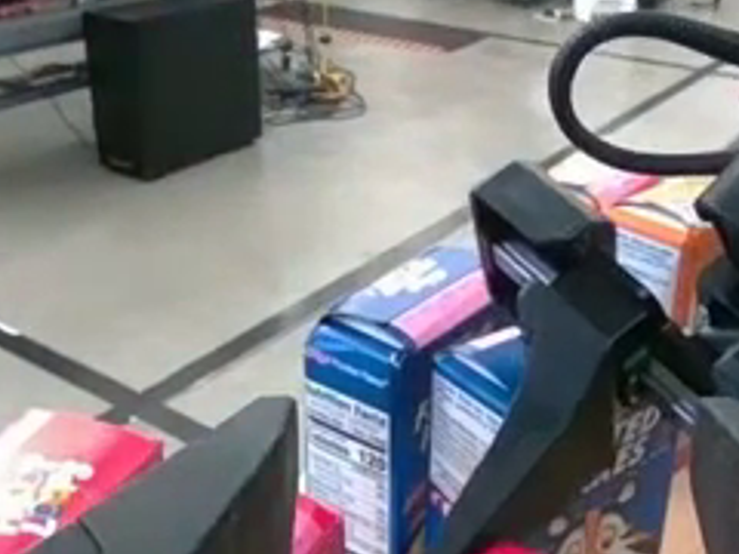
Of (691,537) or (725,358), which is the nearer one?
(725,358)

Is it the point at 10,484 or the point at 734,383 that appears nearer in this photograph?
the point at 734,383

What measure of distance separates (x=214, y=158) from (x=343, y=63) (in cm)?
145.8

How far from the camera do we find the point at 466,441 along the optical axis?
29.9cm

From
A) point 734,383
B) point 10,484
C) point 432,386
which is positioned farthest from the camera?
point 432,386

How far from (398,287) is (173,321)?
2419 mm

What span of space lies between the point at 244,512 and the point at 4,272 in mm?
3073

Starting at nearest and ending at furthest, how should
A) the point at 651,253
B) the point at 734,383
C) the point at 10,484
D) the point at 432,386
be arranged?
the point at 734,383 < the point at 10,484 < the point at 432,386 < the point at 651,253

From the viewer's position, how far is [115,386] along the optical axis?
94.45 inches

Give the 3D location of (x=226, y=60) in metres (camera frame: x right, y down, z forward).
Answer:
(-0.534, -0.817, 3.782)

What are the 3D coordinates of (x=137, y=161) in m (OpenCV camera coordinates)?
(-0.837, -0.418, 3.655)

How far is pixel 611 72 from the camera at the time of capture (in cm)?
476.8

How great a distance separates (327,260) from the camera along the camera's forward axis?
3.029 meters

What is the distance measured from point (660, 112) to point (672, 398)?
4247mm

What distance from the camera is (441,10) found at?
19.980ft

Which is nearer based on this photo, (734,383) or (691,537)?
(734,383)

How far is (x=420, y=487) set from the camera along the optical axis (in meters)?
0.327

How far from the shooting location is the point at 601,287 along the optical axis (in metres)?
0.232

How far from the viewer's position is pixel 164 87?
11.819 ft

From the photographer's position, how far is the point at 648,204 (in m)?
0.404

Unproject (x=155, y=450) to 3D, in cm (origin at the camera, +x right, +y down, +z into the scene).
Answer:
(-5.5, 4.5, 26.0)

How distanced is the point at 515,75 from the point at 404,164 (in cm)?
138.4

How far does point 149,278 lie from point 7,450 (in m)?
2.725
